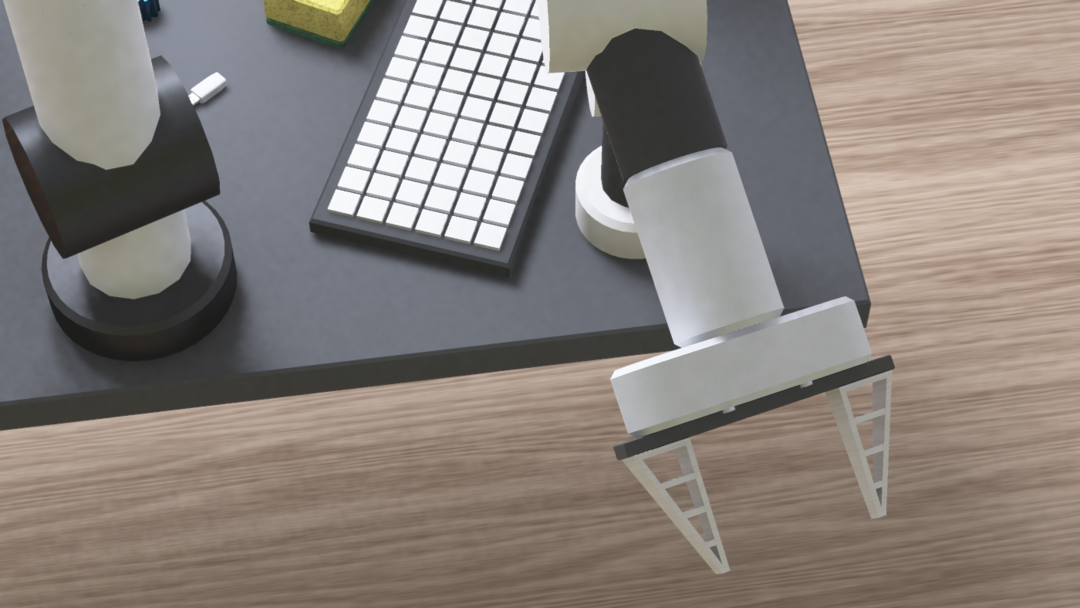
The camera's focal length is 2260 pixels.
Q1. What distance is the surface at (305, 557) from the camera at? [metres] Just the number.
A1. 2.09

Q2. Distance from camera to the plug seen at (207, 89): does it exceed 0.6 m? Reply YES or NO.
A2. YES

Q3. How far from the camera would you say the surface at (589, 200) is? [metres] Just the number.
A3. 1.38

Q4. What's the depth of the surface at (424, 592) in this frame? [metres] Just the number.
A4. 2.07

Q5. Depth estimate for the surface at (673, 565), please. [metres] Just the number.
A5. 2.09

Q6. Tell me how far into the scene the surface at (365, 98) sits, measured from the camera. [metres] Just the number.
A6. 1.45

